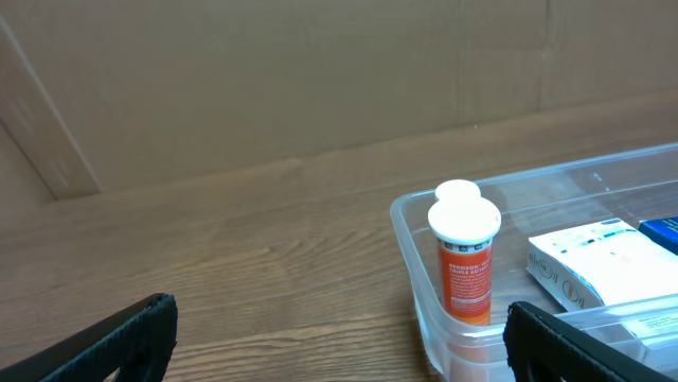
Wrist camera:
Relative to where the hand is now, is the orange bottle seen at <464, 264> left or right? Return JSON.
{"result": "right"}

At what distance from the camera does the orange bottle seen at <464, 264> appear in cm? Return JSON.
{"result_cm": 16.8}

